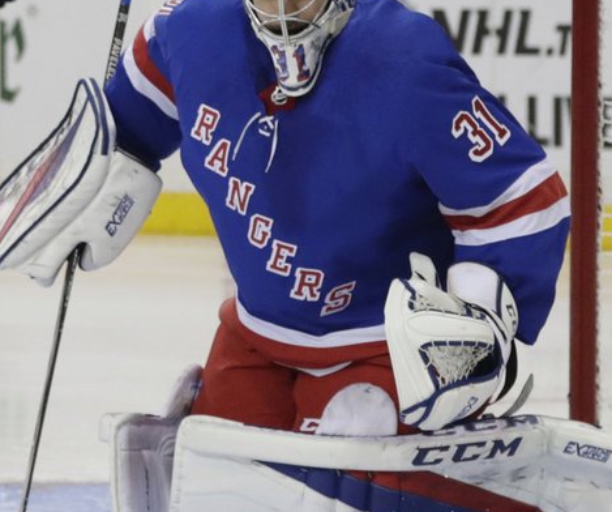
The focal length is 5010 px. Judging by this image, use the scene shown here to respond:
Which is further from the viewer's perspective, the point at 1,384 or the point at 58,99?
the point at 58,99

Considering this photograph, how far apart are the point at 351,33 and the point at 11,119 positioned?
7993 mm

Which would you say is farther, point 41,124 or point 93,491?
point 41,124

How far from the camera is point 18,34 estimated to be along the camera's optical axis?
1389 centimetres

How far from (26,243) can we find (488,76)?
22.3 ft

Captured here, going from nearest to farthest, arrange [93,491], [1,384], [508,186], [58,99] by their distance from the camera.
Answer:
[508,186] → [93,491] → [1,384] → [58,99]

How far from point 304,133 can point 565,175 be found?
7.40 metres

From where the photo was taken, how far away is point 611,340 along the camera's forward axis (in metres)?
8.93

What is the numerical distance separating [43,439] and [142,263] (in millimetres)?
4571

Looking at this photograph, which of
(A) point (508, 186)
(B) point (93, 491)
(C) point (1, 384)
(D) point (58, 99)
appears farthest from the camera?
(D) point (58, 99)

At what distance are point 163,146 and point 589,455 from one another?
810 mm

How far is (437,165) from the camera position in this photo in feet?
19.3

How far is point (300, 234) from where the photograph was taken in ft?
20.0

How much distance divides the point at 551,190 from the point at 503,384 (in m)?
0.24

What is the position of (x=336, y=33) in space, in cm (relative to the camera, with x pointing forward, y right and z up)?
(598, 4, 27)

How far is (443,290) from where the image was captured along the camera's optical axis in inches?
230

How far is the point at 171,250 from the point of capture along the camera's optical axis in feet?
43.4

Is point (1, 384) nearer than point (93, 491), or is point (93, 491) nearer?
point (93, 491)

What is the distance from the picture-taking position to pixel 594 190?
728 centimetres

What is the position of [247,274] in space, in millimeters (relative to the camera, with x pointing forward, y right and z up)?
(6257, -73, -24)

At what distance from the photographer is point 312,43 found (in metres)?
5.90

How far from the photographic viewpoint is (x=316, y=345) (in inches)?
246

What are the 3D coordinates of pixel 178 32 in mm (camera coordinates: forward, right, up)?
(6263, -160, 280)
